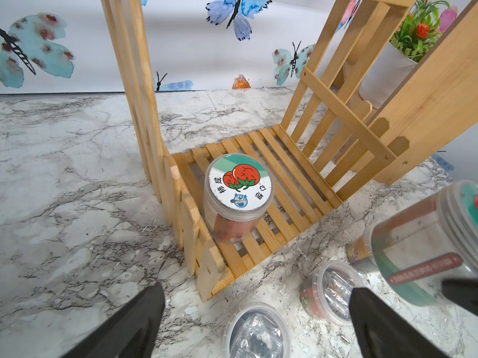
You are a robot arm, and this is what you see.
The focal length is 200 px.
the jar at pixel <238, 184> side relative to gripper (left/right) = left
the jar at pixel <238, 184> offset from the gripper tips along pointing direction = 14 centimetres
